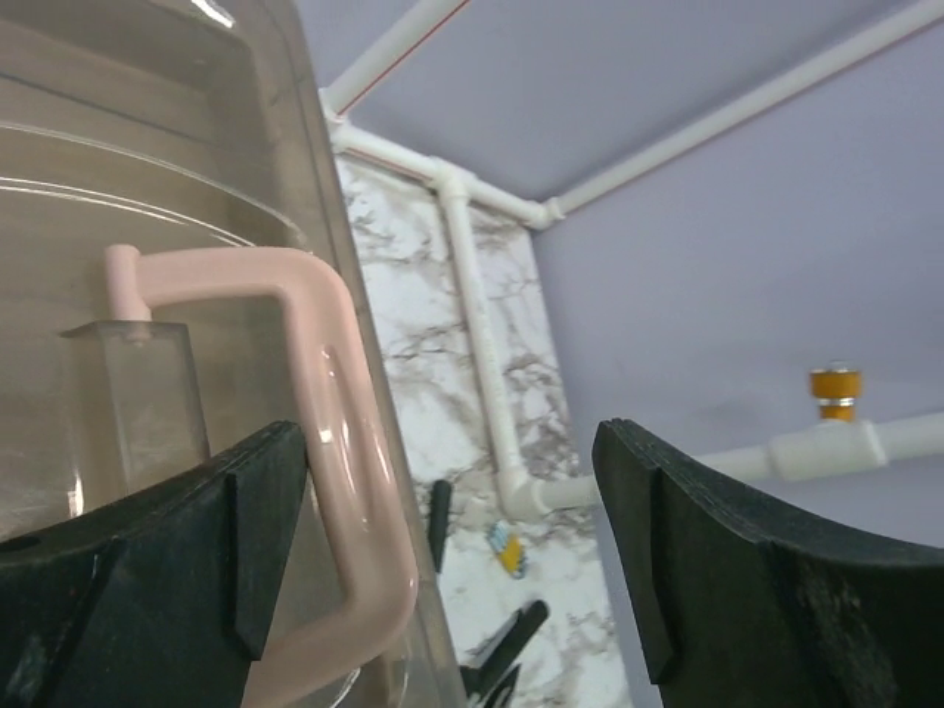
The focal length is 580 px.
To get my fingers lined up with the handle at (348, 460), which way and how far do I move sideways? Use mm. Answer: 27 mm to the left or so.
